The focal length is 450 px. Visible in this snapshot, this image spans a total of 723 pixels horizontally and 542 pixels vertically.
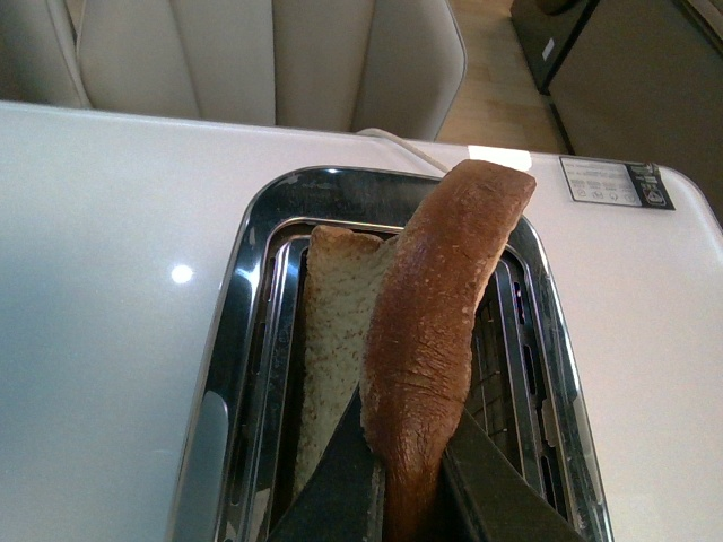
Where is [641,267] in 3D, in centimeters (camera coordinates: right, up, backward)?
(30.9, 1.0, -49.3)

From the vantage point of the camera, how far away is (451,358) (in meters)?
0.07

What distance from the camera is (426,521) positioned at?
69 millimetres

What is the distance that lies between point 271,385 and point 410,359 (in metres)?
0.11

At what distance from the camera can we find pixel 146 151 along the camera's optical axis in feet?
1.56

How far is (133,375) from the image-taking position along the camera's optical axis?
35.5 centimetres

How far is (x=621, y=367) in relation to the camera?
427 millimetres

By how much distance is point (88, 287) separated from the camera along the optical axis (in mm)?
389

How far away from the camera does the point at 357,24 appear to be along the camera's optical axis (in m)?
0.63

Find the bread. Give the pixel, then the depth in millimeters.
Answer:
[435, 328], 75 millimeters

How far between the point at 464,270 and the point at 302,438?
0.11 metres

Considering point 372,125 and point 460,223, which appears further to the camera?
point 372,125

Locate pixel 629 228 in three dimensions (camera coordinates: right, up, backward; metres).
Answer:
(0.312, 0.055, -0.519)

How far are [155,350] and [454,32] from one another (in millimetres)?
553

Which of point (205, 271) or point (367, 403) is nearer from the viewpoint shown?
point (367, 403)

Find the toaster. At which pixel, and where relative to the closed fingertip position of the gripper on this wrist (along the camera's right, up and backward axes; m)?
(254, 250), offset (-0.055, 0.034, -0.098)

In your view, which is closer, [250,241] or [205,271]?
[250,241]

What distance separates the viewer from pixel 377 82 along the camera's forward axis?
683 mm

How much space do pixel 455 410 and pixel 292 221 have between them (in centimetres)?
14.9
